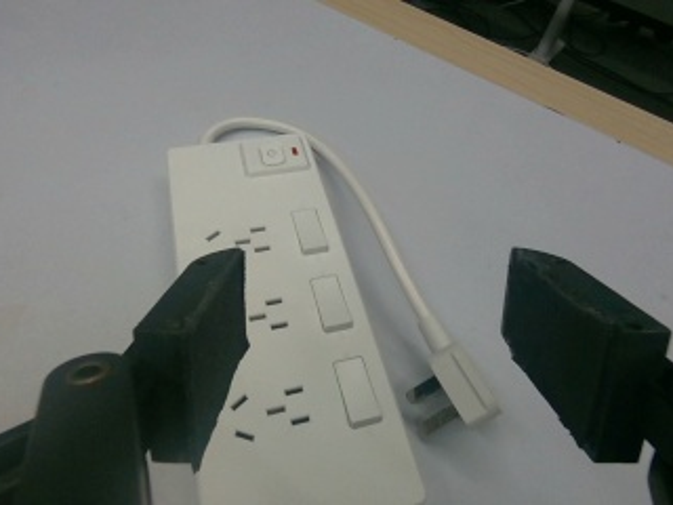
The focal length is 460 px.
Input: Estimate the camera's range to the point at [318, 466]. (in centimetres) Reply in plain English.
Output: About 18 centimetres.
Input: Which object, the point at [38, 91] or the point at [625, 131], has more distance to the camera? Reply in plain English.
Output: The more distant is the point at [625, 131].
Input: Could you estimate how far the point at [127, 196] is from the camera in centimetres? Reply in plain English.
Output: I'd say 28 centimetres.
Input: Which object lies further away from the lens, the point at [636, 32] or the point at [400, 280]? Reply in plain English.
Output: Farther: the point at [636, 32]
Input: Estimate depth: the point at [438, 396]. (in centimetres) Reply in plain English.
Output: Its depth is about 22 centimetres.
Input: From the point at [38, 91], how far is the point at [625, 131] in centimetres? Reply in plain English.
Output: My estimate is 46 centimetres.
